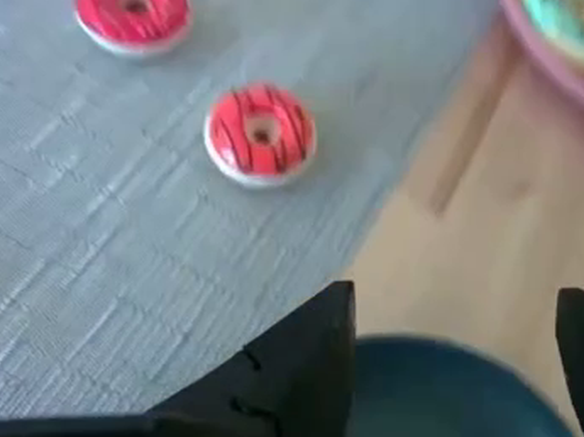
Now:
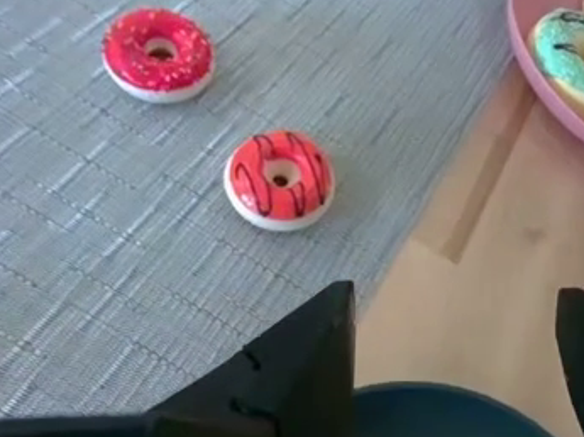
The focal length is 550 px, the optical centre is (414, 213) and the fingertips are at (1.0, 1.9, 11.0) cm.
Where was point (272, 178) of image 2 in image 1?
[252, 134]
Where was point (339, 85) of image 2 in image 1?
[320, 37]
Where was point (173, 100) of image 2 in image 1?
[149, 55]
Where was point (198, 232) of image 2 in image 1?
[181, 189]
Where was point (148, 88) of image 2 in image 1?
[122, 43]
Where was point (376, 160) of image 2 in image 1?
[359, 113]
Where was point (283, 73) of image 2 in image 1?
[262, 26]
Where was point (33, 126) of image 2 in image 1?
[7, 82]
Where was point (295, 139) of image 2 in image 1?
[275, 95]
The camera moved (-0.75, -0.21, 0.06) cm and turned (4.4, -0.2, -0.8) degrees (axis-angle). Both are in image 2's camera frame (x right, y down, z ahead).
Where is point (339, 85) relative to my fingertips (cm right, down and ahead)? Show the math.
In image 1: (320, 37)
Lens distortion: small
With the camera's turn undone = (320, 37) rotated by (-4.4, 0.2, 0.8) degrees = (326, 81)
Disparity in x = 326 - 339 = -13 px
Pixels from centre = 326 - 414 = -88 px
Depth = (focal length * move right - pixels from centre * move ahead) / disparity = (550 * (-0.75) - (-88) * 0.06) / (-13) = (-412.5 - (-5.28)) / (-13) = -407.22 / (-13) = 31.3 cm
Right of the camera = (x - centre x) * depth / focal length = (339 - 414) * 31.3 / 550 = -4.3 cm
Down from the camera = (y - centre y) * depth / focal length = (85 - 213) * 31.3 / 550 = -7.3 cm
From the fingertips = (right, down, depth) - fingertips = (-4.3, -7.3, 31.3) - (1.0, 1.9, 11.0) = (-5.3, -9.2, 20.3) cm
Between the fingers? no
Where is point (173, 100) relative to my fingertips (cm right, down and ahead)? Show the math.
In image 1: (149, 55)
Lens distortion: small
With the camera's turn undone = (149, 55) rotated by (-4.4, 0.2, 0.8) degrees = (158, 96)
Disparity in x = 158 - 173 = -15 px
Pixels from centre = 158 - 414 = -256 px
Depth = (focal length * move right - pixels from centre * move ahead) / disparity = (550 * (-0.75) - (-256) * 0.06) / (-15) = (-412.5 - (-15.36)) / (-15) = -397.14 / (-15) = 26.5 cm
Right of the camera = (x - centre x) * depth / focal length = (173 - 414) * 26.5 / 550 = -11.6 cm
Down from the camera = (y - centre y) * depth / focal length = (100 - 213) * 26.5 / 550 = -5.4 cm
From the fingertips = (right, down, depth) - fingertips = (-11.6, -5.4, 26.5) - (1.0, 1.9, 11.0) = (-12.6, -7.3, 15.5) cm
Between the fingers? no
